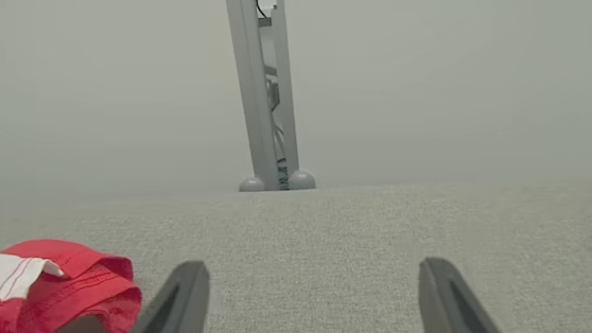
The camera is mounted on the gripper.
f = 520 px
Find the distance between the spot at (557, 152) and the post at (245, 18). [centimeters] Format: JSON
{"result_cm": 46.9}

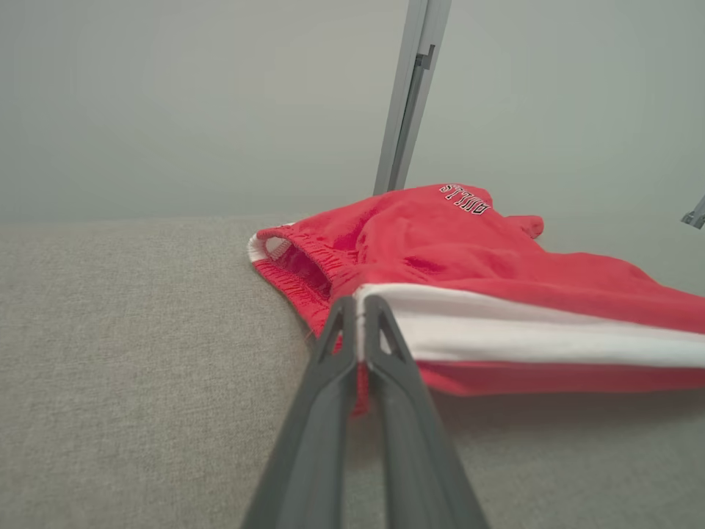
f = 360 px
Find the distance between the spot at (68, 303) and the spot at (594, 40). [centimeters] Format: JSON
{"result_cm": 84.8}

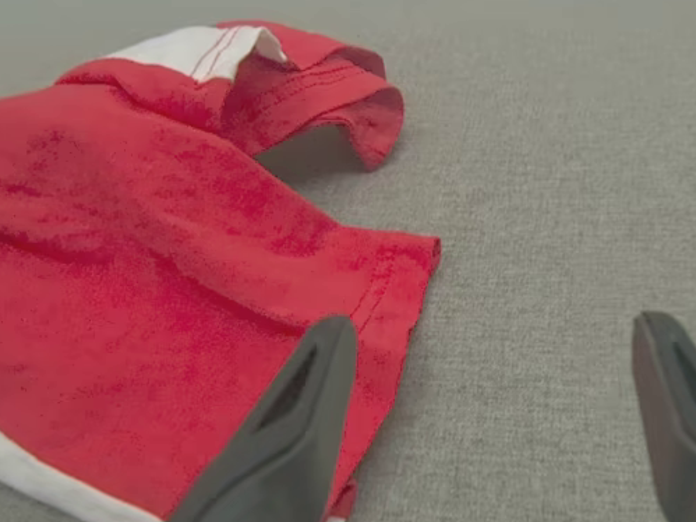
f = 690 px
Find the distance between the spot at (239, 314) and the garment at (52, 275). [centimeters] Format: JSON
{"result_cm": 5.8}

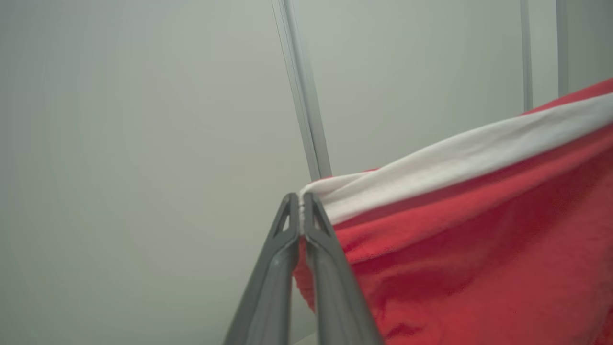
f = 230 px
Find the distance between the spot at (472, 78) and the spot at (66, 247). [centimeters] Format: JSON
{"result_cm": 133.5}

